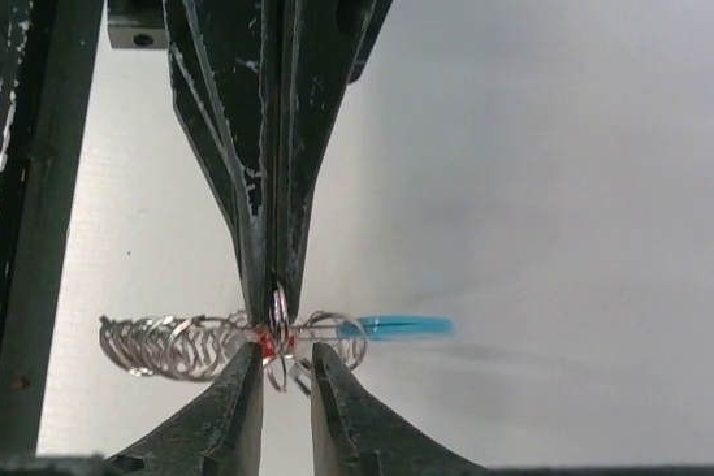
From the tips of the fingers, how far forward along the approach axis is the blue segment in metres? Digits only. 0.107
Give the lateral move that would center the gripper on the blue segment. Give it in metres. right: 0.056
